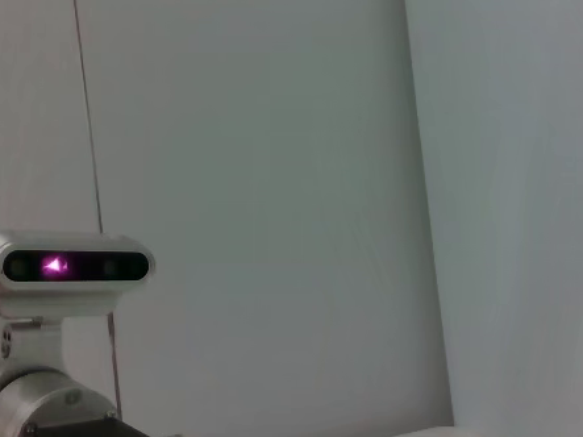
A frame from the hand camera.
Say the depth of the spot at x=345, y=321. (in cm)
Depth: 90.4cm.

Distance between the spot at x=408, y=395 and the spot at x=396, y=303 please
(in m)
Around 0.109m.

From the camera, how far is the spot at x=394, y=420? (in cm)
I'd say 92.7cm.

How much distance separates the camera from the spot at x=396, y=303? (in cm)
It's about 92.4cm away.

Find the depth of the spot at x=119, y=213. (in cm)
About 82.2cm.

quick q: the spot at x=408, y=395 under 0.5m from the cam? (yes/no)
no

